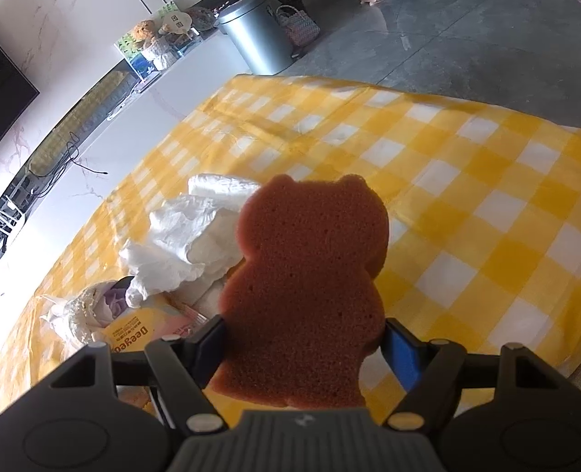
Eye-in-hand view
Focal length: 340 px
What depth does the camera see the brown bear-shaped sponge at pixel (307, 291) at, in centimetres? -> 12.5 centimetres
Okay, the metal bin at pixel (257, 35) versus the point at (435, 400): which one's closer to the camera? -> The point at (435, 400)
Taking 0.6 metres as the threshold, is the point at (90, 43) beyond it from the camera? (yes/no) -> Yes
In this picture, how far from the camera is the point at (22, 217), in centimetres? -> 137.0 centimetres
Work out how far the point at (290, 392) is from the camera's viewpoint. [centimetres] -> 10.8 centimetres
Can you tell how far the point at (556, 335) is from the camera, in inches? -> 5.2 inches
